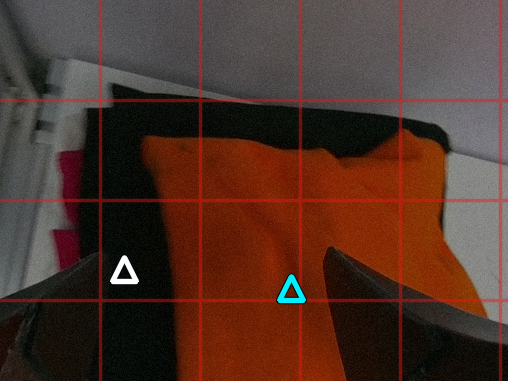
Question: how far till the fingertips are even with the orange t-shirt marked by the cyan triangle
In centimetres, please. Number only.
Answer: 1.7

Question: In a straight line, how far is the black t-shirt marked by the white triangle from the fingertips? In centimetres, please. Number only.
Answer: 7.4

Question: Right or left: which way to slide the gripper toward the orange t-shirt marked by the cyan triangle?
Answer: right

